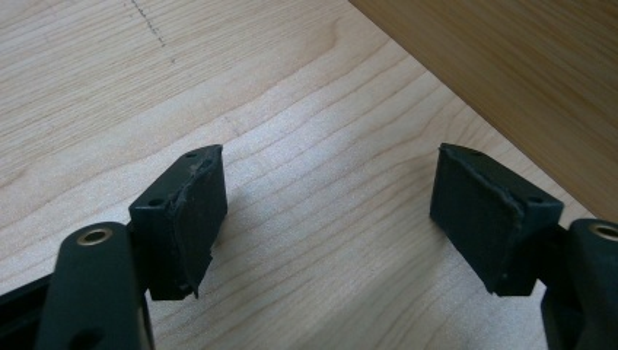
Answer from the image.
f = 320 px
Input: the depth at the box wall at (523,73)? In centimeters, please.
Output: Around 9.7 cm.
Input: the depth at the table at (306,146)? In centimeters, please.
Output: Around 11.3 cm.
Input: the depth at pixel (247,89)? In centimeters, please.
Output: Around 12.4 cm.
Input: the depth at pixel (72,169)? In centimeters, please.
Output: Around 10.8 cm.
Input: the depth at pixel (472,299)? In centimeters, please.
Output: Around 9.2 cm.
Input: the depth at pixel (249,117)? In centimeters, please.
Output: Around 11.8 cm.
